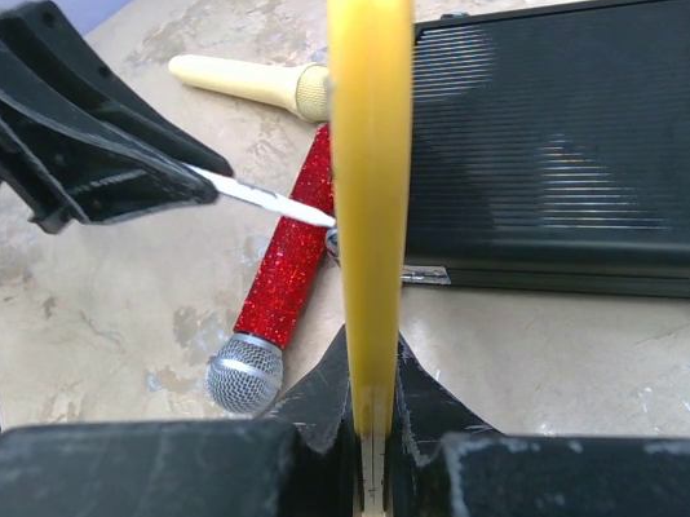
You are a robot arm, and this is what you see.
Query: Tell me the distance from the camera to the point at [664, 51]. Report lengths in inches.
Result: 11.9
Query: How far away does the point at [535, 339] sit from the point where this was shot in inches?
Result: 12.2
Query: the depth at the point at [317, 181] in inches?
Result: 15.3
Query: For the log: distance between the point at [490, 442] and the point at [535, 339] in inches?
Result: 11.8
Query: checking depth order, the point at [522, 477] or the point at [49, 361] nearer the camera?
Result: point at [522, 477]
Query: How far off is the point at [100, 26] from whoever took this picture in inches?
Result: 28.3
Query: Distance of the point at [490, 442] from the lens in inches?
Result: 1.3
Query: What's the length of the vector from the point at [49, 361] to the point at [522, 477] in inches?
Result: 20.1
